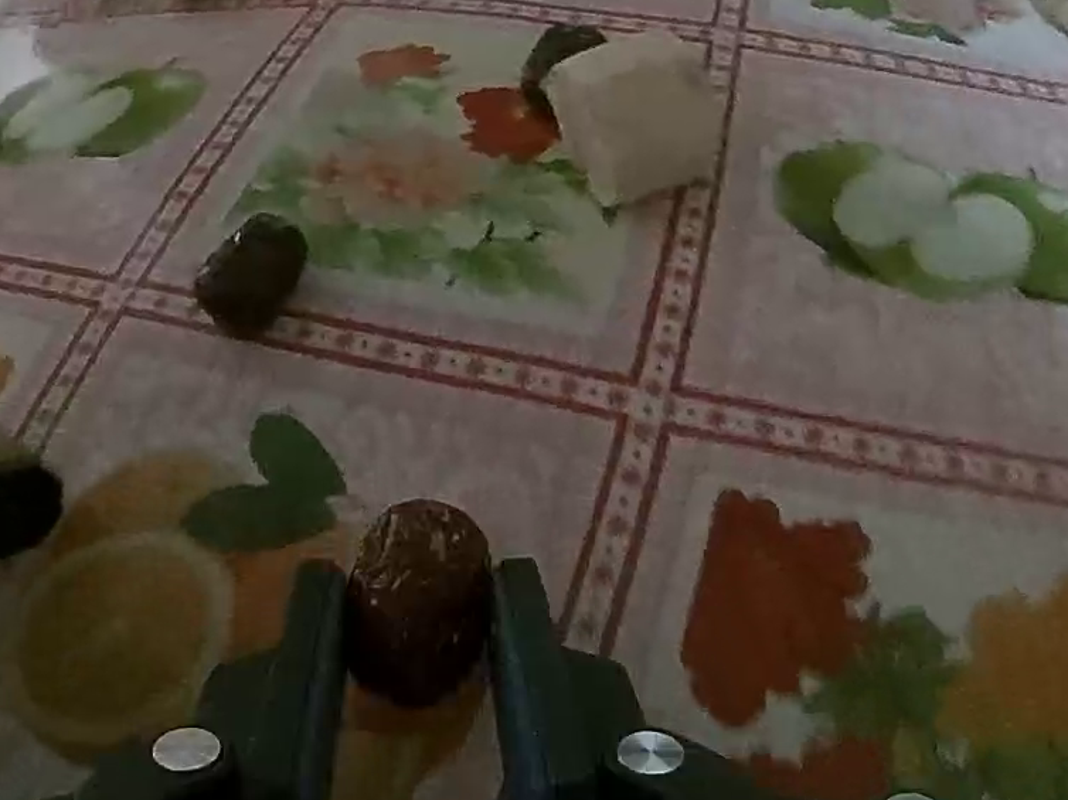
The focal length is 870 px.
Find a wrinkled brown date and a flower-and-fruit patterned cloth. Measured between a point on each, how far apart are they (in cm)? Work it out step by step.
Wrinkled brown date: at (417, 620), depth ≈ 11.1 cm
Flower-and-fruit patterned cloth: at (1054, 442), depth ≈ 12.9 cm
Offset across the image ≈ 12.1 cm
Depth offset = 12.9 - 11.1 = 1.8 cm
Straight-line distance = √(offset across the image² + depth offset²) = √(12.1² + 1.8²) = 12.2 cm
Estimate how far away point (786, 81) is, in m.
0.199
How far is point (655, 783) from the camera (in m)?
0.073
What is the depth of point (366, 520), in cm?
15.1
